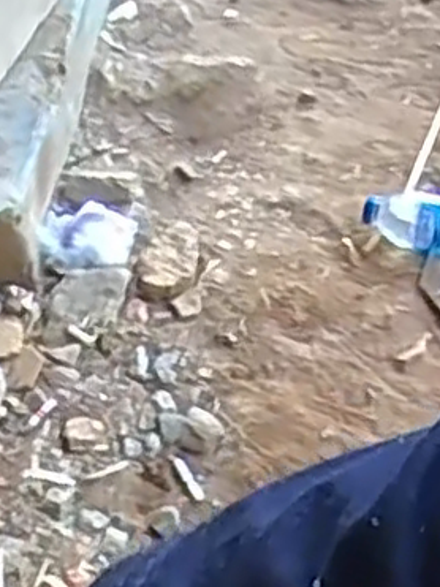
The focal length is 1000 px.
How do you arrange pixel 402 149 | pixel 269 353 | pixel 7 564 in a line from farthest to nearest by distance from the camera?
pixel 402 149 > pixel 269 353 > pixel 7 564

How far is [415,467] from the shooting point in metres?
0.211

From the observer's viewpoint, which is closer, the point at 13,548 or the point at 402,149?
the point at 13,548

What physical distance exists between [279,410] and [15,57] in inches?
19.57

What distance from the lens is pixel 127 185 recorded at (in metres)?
1.131

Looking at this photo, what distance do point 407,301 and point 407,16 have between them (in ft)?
1.837

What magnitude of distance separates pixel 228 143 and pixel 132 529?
51.7 cm

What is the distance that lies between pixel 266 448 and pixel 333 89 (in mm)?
559

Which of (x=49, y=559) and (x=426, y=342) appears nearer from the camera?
(x=49, y=559)

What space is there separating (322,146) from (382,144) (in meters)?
0.078

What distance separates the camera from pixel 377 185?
3.839 ft

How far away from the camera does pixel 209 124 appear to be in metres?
1.216

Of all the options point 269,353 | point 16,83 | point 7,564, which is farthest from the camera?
point 16,83

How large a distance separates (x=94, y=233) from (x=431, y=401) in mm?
382

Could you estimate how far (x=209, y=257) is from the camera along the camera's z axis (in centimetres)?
108.2

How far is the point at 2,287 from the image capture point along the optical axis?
1.037 meters

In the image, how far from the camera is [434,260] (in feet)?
3.468

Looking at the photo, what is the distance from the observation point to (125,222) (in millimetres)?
1064

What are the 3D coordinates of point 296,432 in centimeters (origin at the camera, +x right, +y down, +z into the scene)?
(7.0, 12.8, 93.7)

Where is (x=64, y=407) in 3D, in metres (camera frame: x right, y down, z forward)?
(-0.150, 0.109, 0.954)

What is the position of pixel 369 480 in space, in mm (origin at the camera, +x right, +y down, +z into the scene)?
(32, 40, 220)

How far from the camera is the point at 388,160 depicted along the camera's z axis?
3.964ft

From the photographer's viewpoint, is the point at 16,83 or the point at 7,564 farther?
the point at 16,83
